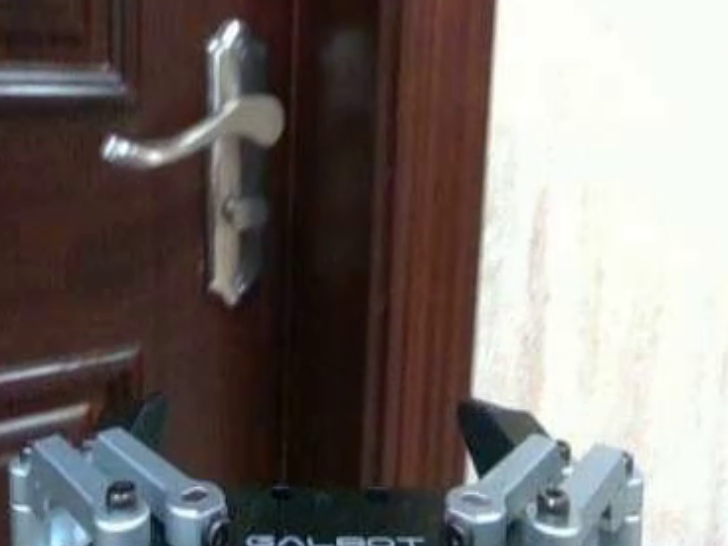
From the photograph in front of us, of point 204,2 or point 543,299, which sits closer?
point 204,2

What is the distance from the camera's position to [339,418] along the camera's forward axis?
44.8 centimetres

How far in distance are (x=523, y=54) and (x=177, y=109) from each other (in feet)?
0.78

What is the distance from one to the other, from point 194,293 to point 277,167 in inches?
3.44

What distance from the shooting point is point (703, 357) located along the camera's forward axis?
2.149 ft

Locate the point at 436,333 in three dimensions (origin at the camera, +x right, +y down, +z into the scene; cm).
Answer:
(4.4, 2.7, 42.3)

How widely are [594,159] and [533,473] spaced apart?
1.339 ft

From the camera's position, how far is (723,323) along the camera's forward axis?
669 millimetres

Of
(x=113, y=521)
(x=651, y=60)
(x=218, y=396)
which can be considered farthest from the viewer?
(x=651, y=60)

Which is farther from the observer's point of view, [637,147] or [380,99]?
[637,147]

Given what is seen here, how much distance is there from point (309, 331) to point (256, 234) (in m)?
0.06

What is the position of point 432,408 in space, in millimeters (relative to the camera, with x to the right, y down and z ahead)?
(42, 64, 430)

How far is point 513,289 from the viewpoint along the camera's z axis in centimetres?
48.2

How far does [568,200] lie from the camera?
0.51 meters

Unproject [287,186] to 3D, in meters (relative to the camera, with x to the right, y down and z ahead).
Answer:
(-0.055, -0.047, 0.455)

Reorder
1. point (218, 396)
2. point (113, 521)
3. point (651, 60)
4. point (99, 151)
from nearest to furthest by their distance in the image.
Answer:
point (113, 521) → point (99, 151) → point (218, 396) → point (651, 60)

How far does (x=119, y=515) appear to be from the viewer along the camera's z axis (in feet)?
0.39

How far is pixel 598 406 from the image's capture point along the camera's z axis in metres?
0.57

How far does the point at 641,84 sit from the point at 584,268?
0.12 metres

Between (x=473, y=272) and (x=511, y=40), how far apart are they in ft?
0.40

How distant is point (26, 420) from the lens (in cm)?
37.9

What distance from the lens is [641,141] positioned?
549 millimetres
